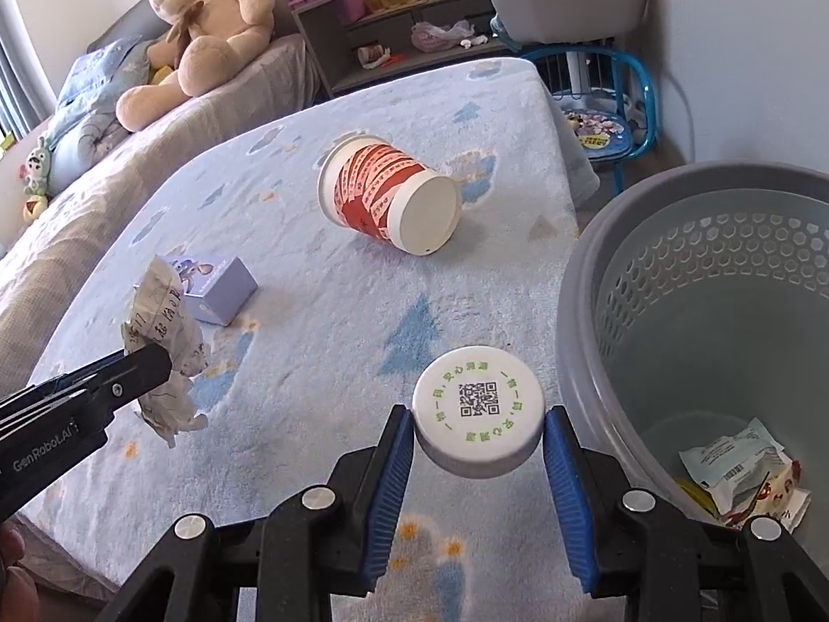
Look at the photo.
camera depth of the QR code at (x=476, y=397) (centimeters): 12
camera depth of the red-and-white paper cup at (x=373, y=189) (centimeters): 25
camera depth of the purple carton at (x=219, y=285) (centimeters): 28
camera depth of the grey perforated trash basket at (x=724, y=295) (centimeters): 29
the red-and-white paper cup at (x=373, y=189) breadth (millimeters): 56
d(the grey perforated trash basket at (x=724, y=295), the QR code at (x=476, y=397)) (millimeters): 253
